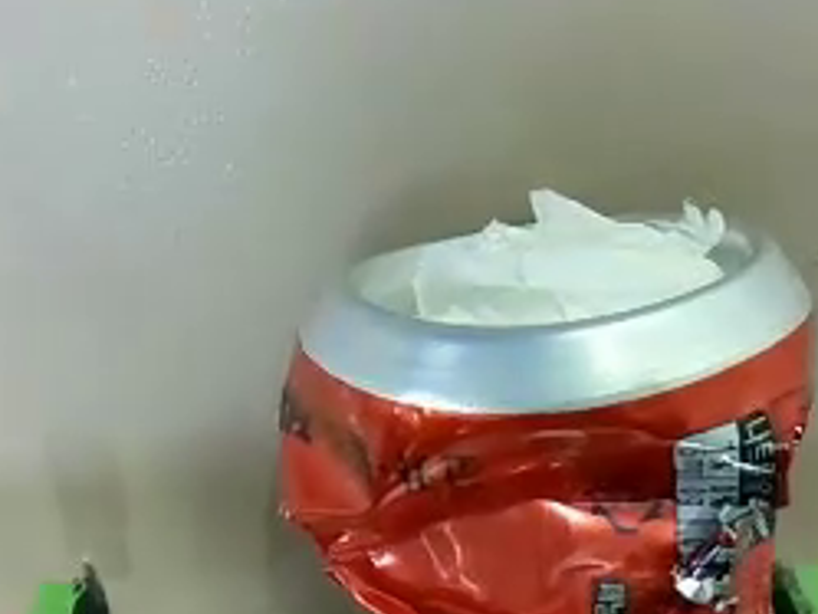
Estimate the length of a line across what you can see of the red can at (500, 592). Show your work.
True span ≈ 4.3 cm
Opposite edges: (341, 589), (768, 599)
Apparent span = √((768 − 341)² + (599 − 589)²) = 427 px
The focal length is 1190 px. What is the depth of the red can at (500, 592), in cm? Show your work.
Distance from the camera = focal length × true span / apparent span = 1190 × 4.3 / 427 = 12.0 cm
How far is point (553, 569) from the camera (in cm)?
11.0
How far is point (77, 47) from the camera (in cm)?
13.7
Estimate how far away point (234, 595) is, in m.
0.164
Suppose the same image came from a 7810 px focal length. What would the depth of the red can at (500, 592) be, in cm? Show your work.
Distance from the camera = focal length × true span / apparent span = 7810 × 4.3 / 427 = 78.6 cm
